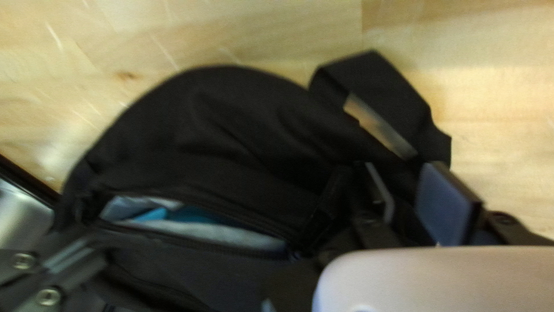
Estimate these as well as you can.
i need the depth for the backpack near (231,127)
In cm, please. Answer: 20.1 centimetres
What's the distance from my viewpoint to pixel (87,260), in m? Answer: 0.191 metres
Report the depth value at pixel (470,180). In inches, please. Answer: 9.5 inches
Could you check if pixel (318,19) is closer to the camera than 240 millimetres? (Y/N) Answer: Y
